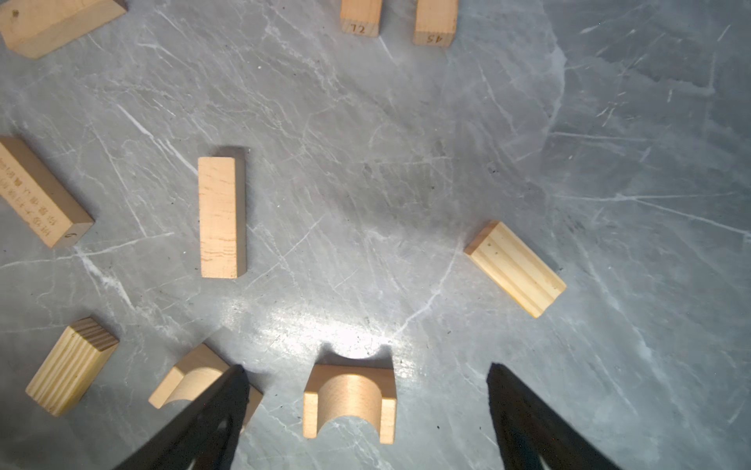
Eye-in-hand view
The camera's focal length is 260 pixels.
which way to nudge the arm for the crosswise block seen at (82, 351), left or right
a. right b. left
b. left
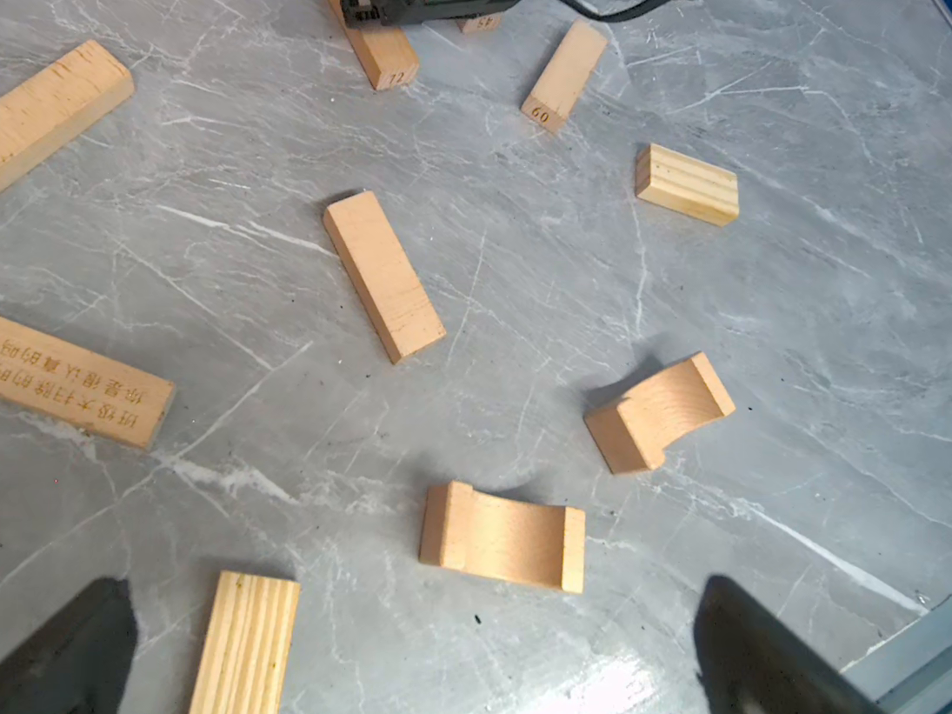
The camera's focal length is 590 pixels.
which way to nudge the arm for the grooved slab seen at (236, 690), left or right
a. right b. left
b. left
